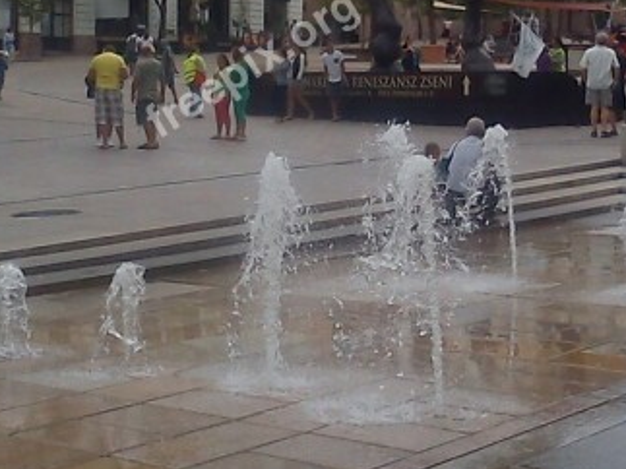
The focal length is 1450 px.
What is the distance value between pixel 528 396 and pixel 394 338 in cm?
182

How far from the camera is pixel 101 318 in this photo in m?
10.6

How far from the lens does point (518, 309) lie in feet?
35.2

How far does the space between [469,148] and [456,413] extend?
24.6 feet

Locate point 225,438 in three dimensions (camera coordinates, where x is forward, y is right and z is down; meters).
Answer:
(7.16, -0.43, 1.00)

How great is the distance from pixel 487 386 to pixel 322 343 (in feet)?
5.27

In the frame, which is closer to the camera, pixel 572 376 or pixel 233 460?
pixel 233 460

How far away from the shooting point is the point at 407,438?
7114 millimetres

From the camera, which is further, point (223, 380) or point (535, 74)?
point (535, 74)

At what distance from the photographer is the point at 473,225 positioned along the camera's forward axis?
15.3 m

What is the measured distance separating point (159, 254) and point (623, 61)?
16523mm

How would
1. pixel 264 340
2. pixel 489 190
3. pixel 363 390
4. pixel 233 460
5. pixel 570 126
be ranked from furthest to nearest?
1. pixel 570 126
2. pixel 489 190
3. pixel 264 340
4. pixel 363 390
5. pixel 233 460

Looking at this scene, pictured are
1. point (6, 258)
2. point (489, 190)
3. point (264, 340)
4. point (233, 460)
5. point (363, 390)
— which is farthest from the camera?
point (489, 190)

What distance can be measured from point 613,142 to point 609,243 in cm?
810

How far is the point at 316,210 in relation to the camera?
15820mm

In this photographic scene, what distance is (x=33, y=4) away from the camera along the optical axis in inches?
2219

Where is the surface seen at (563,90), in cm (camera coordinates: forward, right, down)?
(2575, 447, -258)

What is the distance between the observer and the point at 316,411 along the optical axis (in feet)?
25.2

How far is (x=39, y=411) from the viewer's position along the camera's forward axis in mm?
7704

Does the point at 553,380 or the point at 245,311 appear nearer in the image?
the point at 553,380

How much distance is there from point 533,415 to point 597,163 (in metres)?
12.0

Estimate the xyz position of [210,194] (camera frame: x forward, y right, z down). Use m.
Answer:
(17.03, -1.21, -0.47)

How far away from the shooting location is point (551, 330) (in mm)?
9868
